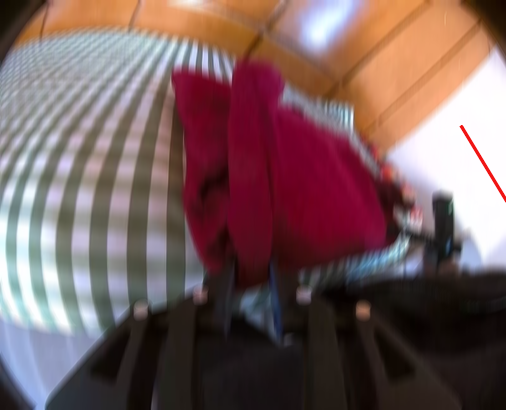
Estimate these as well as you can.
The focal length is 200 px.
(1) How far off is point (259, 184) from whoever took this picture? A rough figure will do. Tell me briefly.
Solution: 5 inches, roughly.
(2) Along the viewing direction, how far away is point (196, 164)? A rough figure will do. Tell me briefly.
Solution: The depth is 5 inches.
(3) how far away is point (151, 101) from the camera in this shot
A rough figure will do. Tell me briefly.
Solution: Close to 6 inches.
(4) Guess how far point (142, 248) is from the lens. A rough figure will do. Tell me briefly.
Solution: It's roughly 4 inches from the lens.
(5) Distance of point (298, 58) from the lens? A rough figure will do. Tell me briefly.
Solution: Somewhere near 19 inches.
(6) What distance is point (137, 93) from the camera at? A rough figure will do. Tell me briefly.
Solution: That's 6 inches.
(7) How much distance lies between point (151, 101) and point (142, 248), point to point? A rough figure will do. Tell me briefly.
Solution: Looks like 6 inches.
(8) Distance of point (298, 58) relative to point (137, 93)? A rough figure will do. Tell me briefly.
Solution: Estimated: 23 inches.
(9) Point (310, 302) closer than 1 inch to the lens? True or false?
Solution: False.
